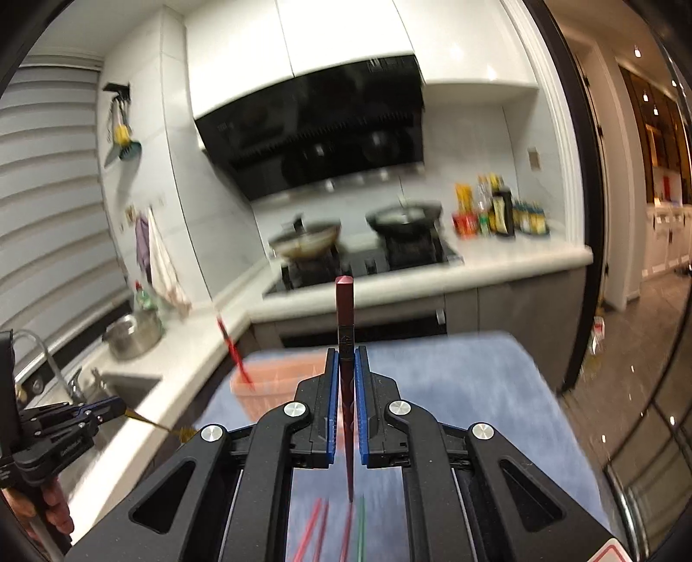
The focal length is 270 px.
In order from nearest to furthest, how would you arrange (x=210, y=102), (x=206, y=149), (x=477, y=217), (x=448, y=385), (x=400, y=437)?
(x=400, y=437) → (x=448, y=385) → (x=210, y=102) → (x=206, y=149) → (x=477, y=217)

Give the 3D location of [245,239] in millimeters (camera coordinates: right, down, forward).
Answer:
(-506, -254, 1252)

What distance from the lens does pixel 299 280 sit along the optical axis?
1074 mm

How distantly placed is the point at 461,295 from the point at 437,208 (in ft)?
1.257

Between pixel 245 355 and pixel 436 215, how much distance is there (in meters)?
0.858

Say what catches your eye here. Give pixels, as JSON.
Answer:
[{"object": "basket", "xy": [277, 381]}, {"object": "dark red chopstick", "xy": [344, 311]}, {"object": "thin yellowish stick", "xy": [151, 422]}]

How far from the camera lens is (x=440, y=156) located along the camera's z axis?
3.820ft

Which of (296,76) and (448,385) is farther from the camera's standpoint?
(296,76)

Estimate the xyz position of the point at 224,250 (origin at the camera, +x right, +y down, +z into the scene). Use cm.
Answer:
(-52.5, -17.3, 104.8)

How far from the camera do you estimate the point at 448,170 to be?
118.8cm

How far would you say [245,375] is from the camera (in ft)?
1.291

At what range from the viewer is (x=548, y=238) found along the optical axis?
0.906m

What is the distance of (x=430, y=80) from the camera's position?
2.335 feet

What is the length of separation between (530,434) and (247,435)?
399 millimetres

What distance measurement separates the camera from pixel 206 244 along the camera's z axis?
93.2 cm

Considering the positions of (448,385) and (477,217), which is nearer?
(448,385)

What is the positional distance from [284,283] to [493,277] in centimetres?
78.5

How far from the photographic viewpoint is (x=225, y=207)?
1.087 m
